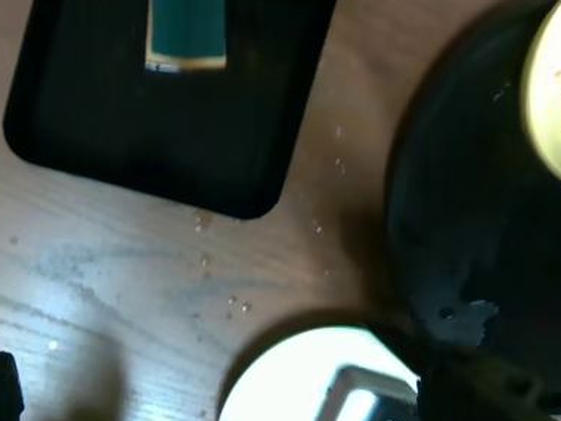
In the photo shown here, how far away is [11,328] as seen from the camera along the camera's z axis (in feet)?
1.08

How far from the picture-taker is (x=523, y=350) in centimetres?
44.5

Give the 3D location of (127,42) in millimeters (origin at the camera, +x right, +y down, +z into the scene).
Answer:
(-108, -119, 327)

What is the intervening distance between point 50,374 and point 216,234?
163 mm

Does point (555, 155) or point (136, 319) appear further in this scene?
point (555, 155)

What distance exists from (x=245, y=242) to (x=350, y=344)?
0.12 metres

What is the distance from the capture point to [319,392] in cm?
39.8

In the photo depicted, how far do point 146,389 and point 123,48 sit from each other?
256 mm

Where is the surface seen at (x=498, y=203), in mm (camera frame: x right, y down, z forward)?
(177, -6, 419)

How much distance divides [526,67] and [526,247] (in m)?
0.15

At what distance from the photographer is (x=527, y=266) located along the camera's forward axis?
434 millimetres

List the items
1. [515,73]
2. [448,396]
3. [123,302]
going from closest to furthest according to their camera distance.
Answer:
[448,396], [123,302], [515,73]

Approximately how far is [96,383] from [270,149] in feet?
0.73

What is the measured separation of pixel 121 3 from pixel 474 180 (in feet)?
1.00

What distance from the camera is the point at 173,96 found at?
0.34 metres

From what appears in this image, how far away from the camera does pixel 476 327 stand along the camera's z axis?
1.406 ft

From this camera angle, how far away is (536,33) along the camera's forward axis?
0.41 meters

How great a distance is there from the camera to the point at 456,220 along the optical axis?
41.0cm

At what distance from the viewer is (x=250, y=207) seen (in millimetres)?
366

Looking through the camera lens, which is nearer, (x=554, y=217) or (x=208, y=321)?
(x=208, y=321)

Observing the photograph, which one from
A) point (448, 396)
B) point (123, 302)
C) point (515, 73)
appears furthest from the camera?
point (515, 73)

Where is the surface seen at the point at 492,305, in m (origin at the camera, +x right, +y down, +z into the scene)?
(0.177, 0.080, 0.430)

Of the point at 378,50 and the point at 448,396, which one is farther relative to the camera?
the point at 378,50
